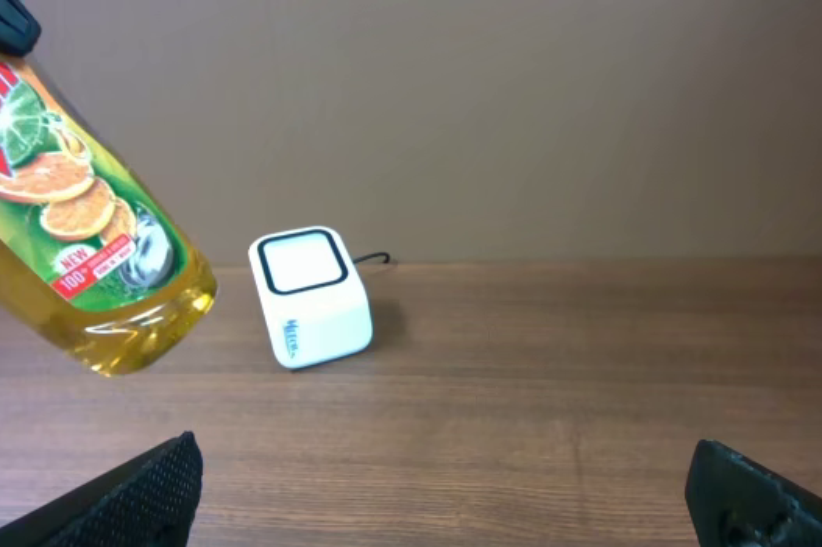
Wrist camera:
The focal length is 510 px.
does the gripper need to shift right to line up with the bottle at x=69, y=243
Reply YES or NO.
NO

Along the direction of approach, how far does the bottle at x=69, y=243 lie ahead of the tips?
80 millimetres

